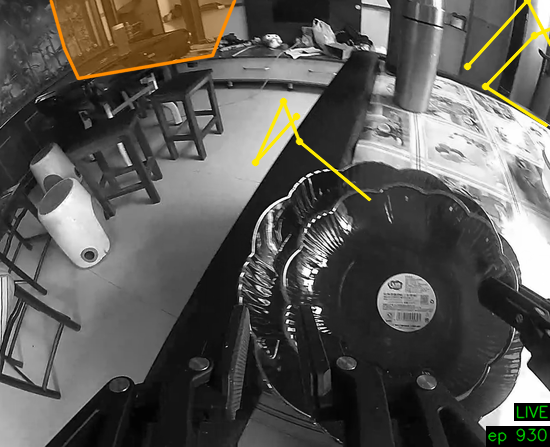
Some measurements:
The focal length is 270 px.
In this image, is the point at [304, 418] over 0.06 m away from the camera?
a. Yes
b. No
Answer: a. Yes
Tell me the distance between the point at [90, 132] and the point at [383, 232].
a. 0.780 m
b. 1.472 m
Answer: b. 1.472 m
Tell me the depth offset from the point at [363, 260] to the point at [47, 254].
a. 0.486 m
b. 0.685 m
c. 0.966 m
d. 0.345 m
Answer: c. 0.966 m
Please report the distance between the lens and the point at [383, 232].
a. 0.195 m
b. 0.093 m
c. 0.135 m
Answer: a. 0.195 m
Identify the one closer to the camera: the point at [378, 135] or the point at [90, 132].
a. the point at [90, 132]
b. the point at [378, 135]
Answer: b. the point at [378, 135]
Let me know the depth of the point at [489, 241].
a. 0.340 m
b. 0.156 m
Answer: b. 0.156 m
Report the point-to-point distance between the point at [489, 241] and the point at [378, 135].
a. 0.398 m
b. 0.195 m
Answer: b. 0.195 m
